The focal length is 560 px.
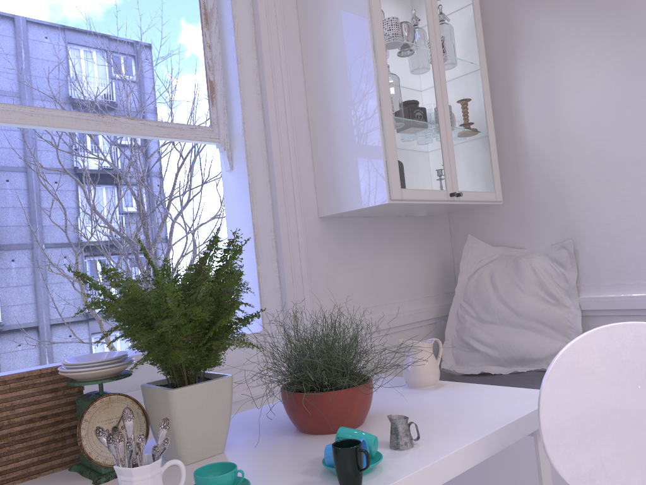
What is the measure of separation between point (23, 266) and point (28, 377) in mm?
3802

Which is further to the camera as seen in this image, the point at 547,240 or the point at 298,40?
the point at 547,240

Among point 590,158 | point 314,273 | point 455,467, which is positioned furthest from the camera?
point 590,158

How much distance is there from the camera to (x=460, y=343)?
2620 millimetres

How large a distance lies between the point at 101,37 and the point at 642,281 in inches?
90.3

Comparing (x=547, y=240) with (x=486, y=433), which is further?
(x=547, y=240)

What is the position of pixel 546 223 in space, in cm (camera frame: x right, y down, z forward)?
(104, -9, 260)

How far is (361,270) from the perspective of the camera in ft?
8.16

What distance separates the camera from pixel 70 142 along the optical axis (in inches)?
196

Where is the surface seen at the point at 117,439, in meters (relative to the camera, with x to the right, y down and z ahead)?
(-0.32, 0.31, 0.88)

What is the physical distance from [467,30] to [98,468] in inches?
90.2

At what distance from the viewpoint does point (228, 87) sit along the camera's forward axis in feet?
7.33

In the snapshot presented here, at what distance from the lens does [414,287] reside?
273 cm

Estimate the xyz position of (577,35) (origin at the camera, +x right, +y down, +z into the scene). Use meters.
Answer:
(1.12, -0.91, 2.46)

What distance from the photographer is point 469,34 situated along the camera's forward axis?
2.56 metres

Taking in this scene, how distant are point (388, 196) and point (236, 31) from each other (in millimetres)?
886

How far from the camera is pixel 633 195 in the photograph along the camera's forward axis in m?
2.33

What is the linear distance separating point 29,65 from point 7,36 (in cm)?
10

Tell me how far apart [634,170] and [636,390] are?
1464mm

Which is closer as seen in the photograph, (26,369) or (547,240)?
(26,369)

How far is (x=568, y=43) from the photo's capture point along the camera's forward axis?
8.17 feet

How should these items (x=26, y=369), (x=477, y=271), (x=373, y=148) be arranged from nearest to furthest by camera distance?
(x=26, y=369) → (x=373, y=148) → (x=477, y=271)

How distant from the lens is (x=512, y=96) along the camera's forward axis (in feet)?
8.84
